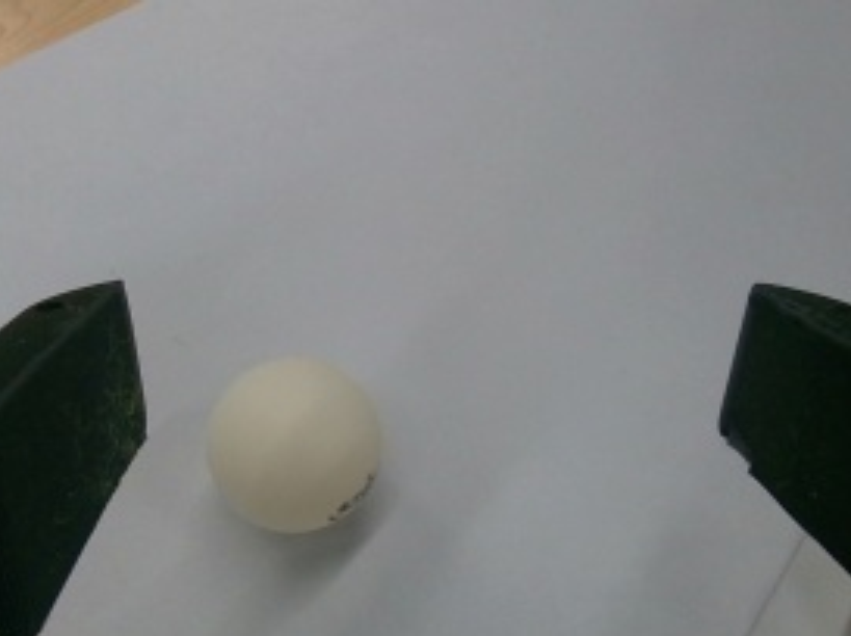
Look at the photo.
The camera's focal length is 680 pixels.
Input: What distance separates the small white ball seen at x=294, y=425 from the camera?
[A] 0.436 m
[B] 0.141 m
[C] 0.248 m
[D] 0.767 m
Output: B
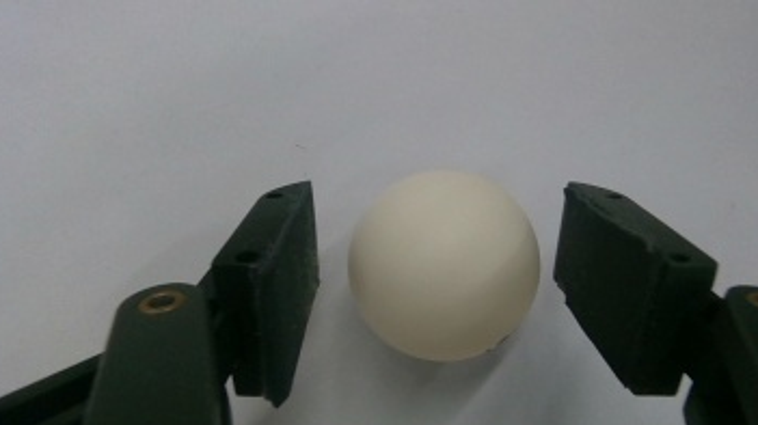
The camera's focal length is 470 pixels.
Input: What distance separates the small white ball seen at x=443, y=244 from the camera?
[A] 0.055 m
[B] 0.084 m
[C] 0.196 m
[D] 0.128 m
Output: B
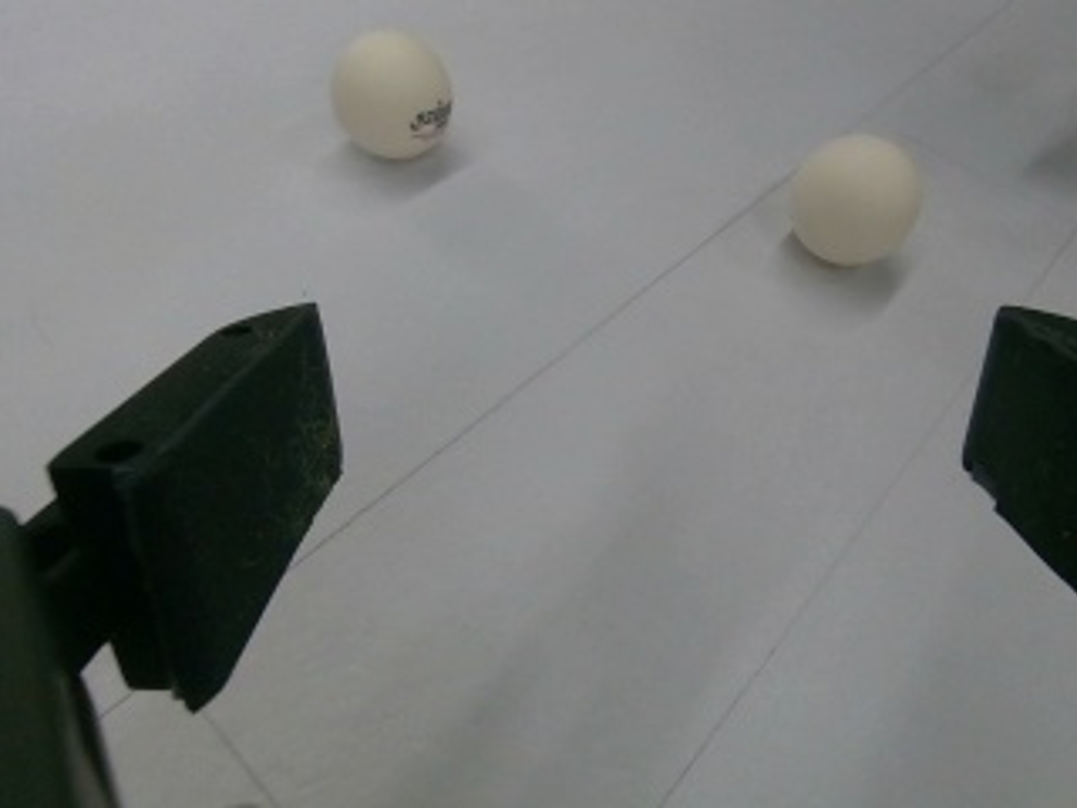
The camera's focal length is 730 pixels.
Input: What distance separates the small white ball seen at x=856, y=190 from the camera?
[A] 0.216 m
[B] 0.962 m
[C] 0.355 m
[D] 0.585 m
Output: A
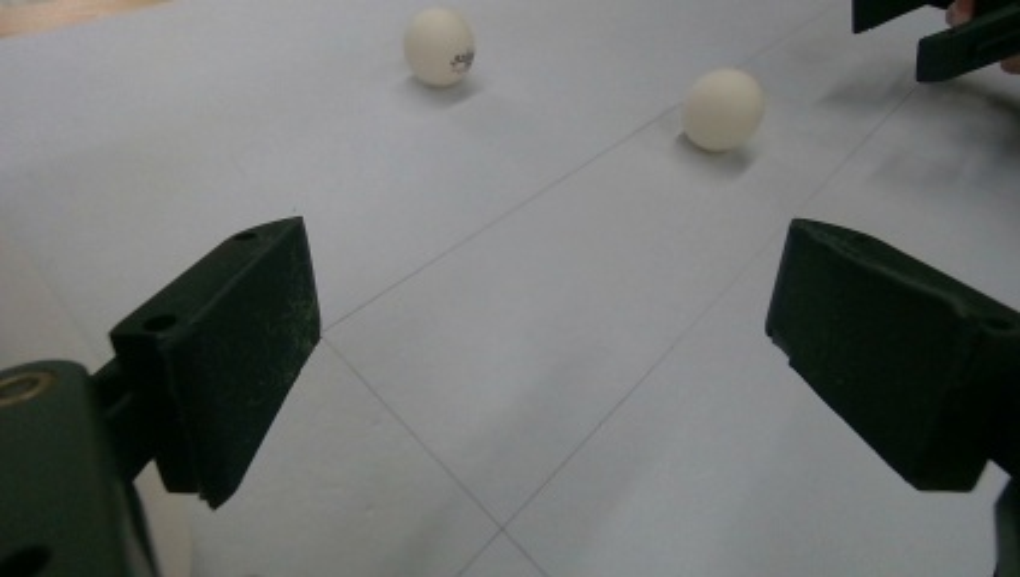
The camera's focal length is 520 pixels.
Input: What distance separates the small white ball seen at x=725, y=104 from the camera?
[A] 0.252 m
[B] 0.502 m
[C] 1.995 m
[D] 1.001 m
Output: A
